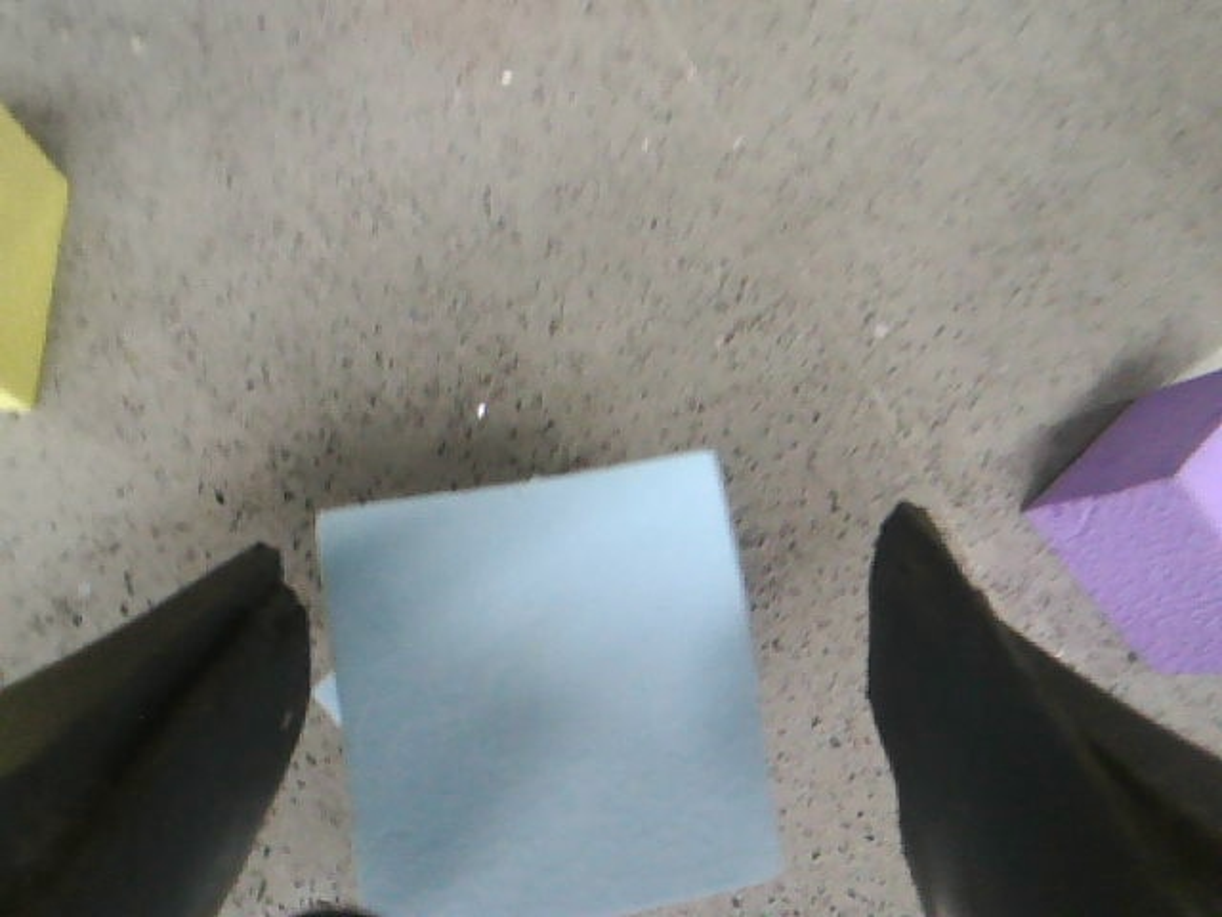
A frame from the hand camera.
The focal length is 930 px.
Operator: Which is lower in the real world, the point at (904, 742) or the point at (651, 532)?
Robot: the point at (651, 532)
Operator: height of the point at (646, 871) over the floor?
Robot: 4.7 inches
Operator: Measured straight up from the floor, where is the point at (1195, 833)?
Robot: 7.5 inches
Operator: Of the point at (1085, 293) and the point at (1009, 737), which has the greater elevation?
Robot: the point at (1009, 737)
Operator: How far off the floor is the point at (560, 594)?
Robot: 4.7 inches
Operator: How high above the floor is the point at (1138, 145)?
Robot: 0.0 inches
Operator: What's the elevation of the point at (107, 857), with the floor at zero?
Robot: 6.6 inches
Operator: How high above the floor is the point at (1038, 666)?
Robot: 6.8 inches
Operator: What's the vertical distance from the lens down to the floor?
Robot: 9.9 inches
